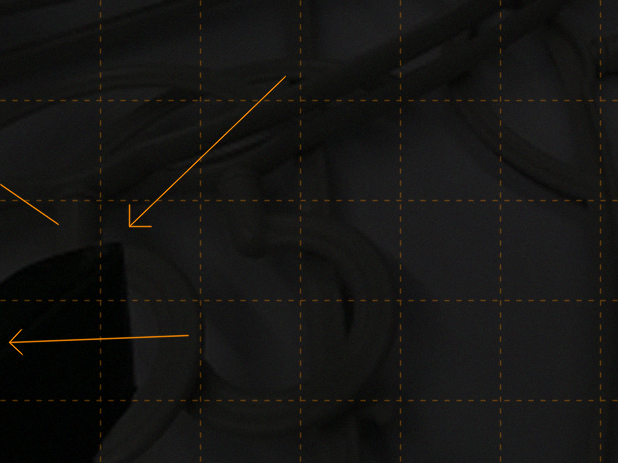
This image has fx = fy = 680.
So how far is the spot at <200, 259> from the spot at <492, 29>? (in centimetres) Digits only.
13.3
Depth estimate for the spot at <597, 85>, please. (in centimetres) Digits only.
23.2
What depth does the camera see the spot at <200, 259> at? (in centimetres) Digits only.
22.1
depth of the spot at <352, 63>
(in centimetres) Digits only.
21.6
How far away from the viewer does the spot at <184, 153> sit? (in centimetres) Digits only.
21.1
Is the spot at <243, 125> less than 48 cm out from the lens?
yep
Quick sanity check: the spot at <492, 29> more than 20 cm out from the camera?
yep
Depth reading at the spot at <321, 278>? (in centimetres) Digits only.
19.7
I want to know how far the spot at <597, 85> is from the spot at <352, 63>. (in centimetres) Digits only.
9.1
